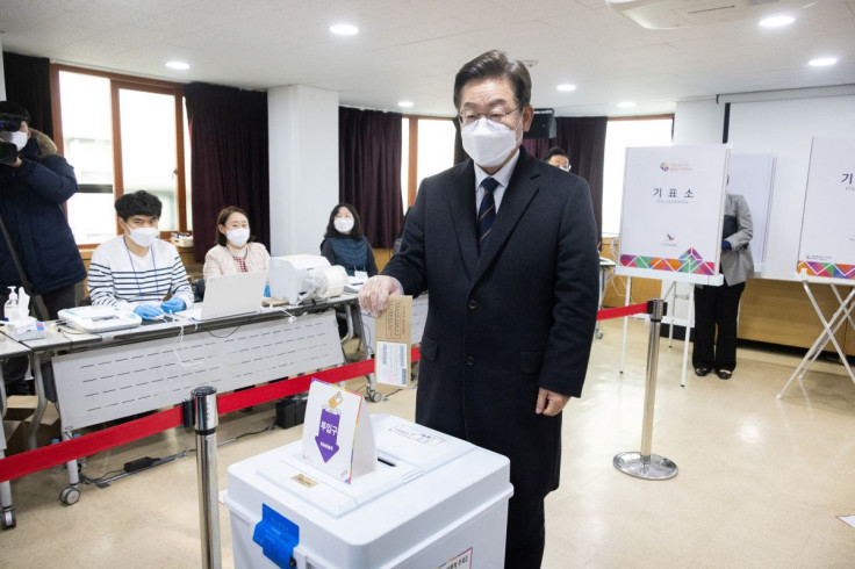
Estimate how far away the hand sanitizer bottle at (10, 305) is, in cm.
255.3
